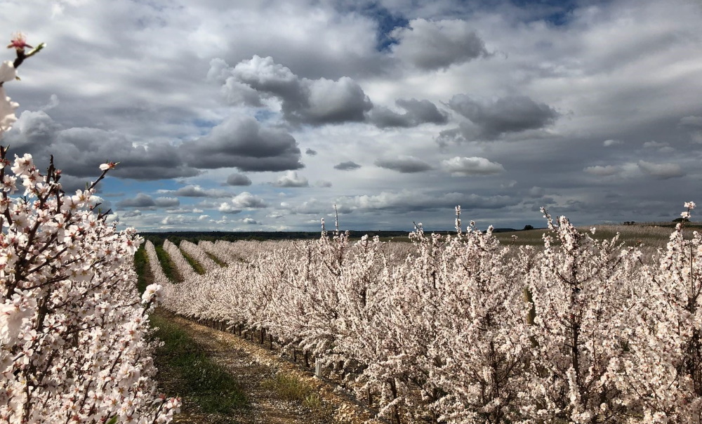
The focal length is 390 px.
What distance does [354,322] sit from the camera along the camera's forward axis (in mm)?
11898

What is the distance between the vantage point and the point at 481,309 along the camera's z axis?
771cm

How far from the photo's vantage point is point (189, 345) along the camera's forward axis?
84.3ft

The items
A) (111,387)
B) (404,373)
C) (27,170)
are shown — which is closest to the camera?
(27,170)

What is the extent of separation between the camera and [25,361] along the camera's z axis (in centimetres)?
456

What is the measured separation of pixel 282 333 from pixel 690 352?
57.4 ft

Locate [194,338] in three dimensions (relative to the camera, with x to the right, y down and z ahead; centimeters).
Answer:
(-1242, 998, 3052)

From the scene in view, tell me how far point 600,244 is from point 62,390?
411 inches

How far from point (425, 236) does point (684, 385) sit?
7.15m

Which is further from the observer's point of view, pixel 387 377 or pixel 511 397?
pixel 387 377

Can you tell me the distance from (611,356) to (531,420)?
1803mm

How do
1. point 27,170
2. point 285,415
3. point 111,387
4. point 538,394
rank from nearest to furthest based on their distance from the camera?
point 27,170 < point 111,387 < point 538,394 < point 285,415

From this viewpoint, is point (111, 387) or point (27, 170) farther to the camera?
point (111, 387)

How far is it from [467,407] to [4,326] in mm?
8654

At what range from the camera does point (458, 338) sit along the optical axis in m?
7.35

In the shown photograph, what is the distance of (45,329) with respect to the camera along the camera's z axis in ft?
18.9

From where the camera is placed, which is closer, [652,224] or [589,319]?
[589,319]

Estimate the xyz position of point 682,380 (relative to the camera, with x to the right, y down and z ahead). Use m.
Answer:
(5.07, 2.58, 5.89)

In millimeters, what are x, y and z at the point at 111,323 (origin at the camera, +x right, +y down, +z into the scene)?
(-3779, 1754, 6074)

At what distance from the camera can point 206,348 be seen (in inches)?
1016

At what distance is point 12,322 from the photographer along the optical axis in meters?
2.81

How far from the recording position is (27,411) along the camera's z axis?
3.85m

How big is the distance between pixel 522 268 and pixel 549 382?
8.59 metres
